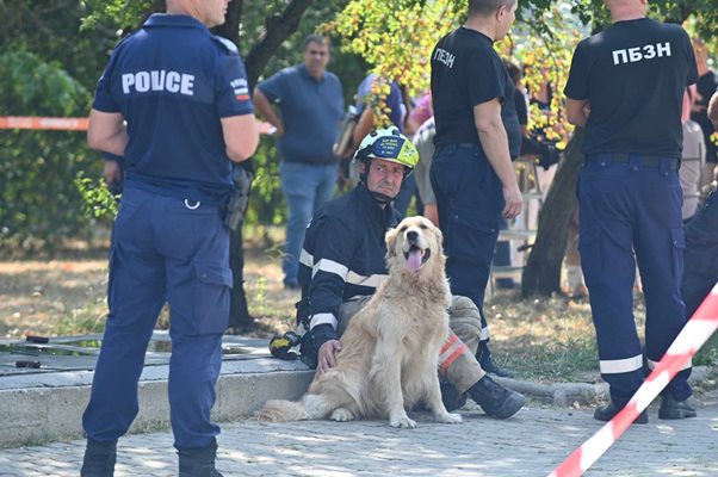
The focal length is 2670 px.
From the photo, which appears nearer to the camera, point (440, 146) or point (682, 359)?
point (682, 359)

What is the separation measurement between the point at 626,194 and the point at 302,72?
12678mm

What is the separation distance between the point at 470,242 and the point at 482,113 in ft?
2.51

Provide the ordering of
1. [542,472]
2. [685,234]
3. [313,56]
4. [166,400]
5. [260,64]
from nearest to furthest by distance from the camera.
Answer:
[542,472], [166,400], [685,234], [260,64], [313,56]

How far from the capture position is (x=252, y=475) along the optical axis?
418 inches

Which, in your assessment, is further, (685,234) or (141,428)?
(685,234)

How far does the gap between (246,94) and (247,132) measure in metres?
0.14

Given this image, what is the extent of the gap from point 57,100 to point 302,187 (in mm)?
2874

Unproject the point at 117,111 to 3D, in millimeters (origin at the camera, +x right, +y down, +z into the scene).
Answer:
(-890, -468, 9828)

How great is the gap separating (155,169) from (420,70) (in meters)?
12.0

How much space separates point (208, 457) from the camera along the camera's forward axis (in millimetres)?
9753

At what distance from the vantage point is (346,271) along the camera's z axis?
13.8 m

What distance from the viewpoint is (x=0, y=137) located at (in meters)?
30.2

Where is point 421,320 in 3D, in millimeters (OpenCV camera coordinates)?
(304, 397, 12956)

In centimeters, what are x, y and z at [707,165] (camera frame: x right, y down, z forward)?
(315, -66, 2409)

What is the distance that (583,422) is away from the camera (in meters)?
13.3

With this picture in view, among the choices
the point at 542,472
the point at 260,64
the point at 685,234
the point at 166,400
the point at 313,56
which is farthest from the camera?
the point at 313,56

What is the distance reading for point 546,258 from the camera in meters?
22.3

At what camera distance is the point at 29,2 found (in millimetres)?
29824

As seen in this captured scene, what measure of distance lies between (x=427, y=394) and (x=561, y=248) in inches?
362

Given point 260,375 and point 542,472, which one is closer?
point 542,472

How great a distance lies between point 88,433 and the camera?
32.4 feet

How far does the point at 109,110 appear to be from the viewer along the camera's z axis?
9.83 meters
